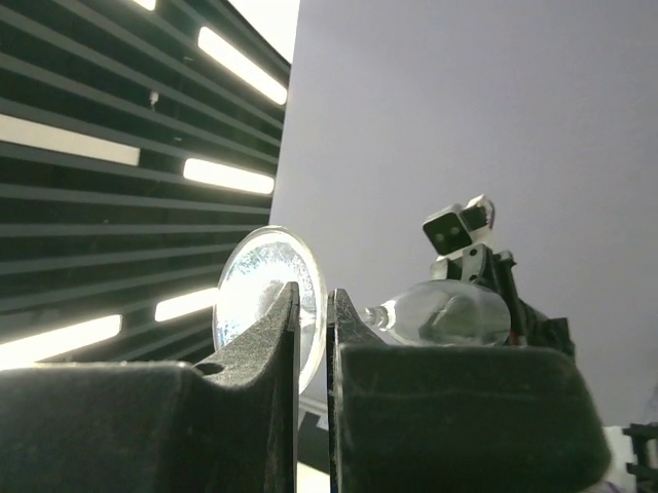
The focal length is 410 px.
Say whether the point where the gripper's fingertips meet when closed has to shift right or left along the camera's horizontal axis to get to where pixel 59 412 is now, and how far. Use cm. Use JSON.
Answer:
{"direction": "left", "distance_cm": 1.8}

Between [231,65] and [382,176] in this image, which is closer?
[382,176]

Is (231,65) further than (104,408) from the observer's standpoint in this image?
Yes

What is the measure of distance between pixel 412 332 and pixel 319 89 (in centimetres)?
73.9

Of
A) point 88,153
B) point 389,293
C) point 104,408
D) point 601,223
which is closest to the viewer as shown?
point 104,408

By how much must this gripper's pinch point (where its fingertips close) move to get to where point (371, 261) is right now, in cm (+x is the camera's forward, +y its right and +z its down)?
(75.4, 8.1, 2.3)

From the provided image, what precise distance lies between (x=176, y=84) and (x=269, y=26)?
0.975 m

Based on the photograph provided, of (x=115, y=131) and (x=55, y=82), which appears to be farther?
(x=115, y=131)

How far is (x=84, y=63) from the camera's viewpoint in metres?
1.759

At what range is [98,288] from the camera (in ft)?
6.781

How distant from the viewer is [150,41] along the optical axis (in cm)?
208.0

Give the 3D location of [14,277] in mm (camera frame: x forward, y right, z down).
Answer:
(1660, -1337, 142)

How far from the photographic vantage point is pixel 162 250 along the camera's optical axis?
249.9 cm

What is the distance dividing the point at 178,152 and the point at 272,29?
1247 mm

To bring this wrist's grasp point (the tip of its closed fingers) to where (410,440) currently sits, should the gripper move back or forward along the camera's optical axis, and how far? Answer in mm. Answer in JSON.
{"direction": "back", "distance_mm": 112}

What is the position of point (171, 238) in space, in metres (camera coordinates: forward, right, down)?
(2.580, -1.060, -0.031)

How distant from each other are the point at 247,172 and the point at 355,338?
3307 mm

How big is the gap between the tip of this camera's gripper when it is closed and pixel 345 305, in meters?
0.031

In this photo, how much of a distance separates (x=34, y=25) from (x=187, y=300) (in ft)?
5.827

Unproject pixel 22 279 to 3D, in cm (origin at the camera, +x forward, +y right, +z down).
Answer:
(169.2, -133.2, 15.4)

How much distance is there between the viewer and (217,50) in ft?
8.485

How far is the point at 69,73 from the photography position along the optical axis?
1705 mm

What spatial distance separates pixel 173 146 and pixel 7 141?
93.6 centimetres

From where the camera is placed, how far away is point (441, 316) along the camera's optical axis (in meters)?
0.288

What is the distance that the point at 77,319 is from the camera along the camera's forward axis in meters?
1.998

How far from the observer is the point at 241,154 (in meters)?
3.166

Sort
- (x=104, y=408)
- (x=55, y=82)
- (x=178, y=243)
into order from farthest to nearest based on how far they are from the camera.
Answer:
(x=178, y=243), (x=55, y=82), (x=104, y=408)
